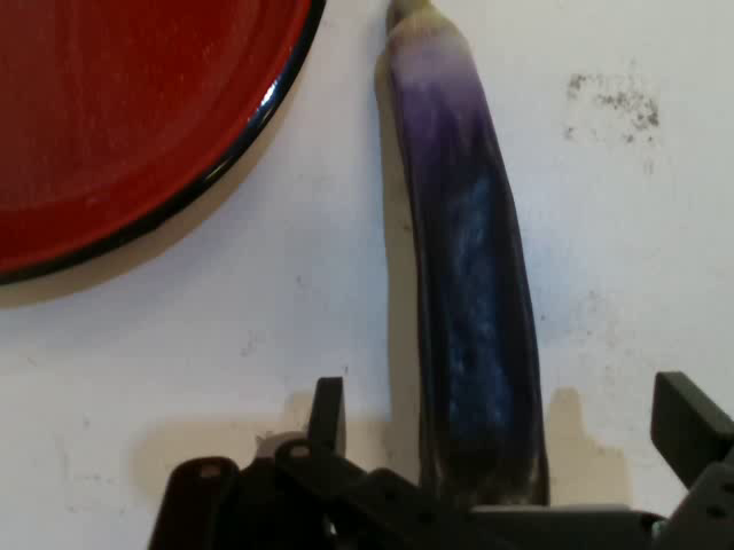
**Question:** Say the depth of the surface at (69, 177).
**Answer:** 23.9 cm.

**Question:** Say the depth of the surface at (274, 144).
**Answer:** 25.1 cm.

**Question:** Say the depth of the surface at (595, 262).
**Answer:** 24.8 cm.

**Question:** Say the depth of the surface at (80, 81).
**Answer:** 24.3 cm.

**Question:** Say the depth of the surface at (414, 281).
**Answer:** 24.7 cm.

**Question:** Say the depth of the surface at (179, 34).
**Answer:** 24.6 cm.

